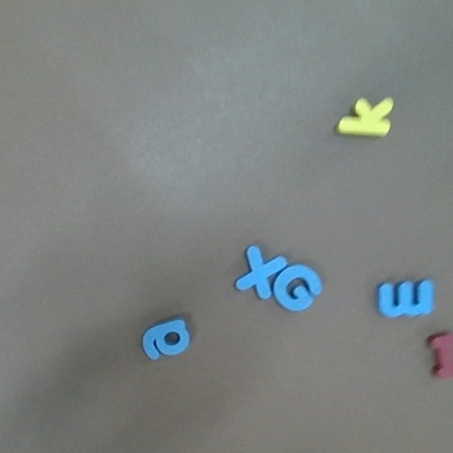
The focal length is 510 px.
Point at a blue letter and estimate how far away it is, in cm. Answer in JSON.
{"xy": [155, 344], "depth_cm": 35.7}
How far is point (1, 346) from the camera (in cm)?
36.0
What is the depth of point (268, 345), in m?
0.36
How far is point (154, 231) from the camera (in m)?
0.35
